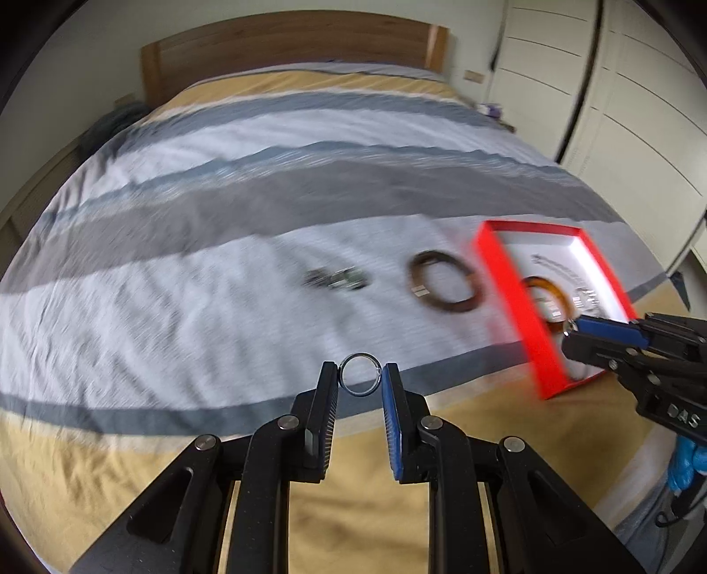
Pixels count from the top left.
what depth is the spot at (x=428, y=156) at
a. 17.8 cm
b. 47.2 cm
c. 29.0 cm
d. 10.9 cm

b

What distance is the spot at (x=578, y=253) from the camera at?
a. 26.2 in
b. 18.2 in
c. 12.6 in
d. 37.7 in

c

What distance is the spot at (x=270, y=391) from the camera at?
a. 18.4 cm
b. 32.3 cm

a

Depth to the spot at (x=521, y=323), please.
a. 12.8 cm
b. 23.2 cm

b

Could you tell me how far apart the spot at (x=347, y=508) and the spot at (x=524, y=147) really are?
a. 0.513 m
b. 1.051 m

b

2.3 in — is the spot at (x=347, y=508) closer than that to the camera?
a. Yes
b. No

b

